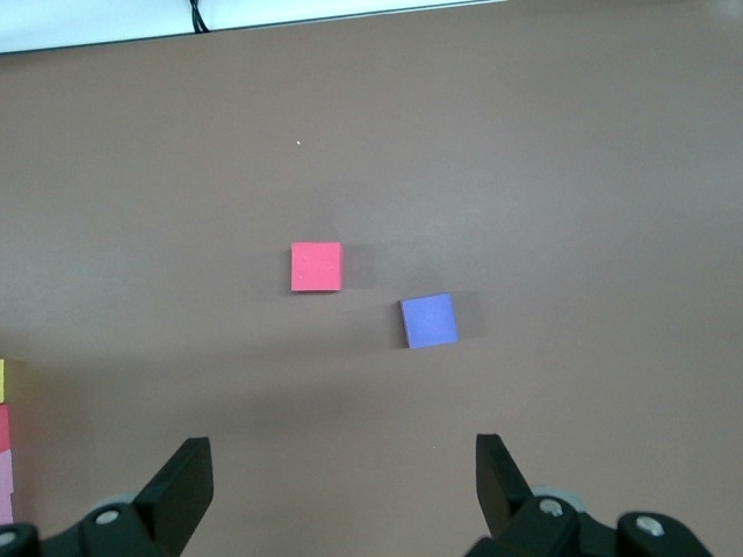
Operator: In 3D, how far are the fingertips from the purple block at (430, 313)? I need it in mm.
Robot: ~394 mm
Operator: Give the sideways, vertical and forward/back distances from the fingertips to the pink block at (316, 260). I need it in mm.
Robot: left 56 mm, then up 39 mm, then forward 394 mm
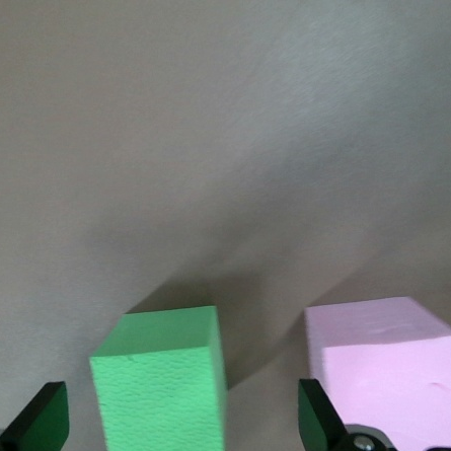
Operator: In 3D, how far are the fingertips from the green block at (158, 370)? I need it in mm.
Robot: ~33 mm
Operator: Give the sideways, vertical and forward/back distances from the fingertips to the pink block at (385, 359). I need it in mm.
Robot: right 95 mm, then up 2 mm, then forward 22 mm
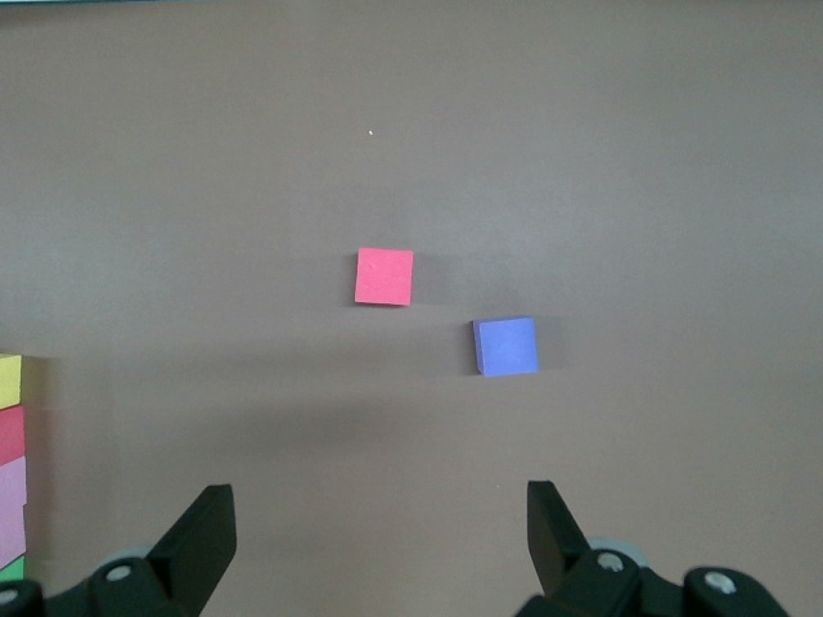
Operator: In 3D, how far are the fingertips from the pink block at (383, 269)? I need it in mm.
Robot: ~387 mm
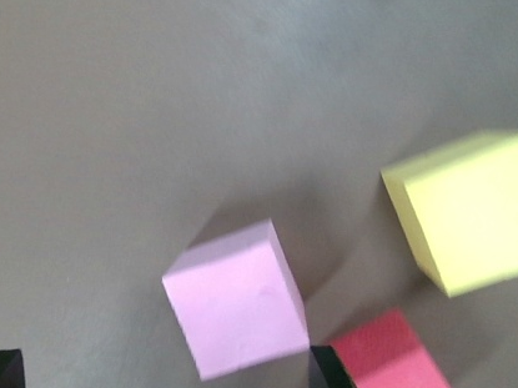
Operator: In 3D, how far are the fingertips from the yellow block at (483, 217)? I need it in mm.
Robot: ~169 mm
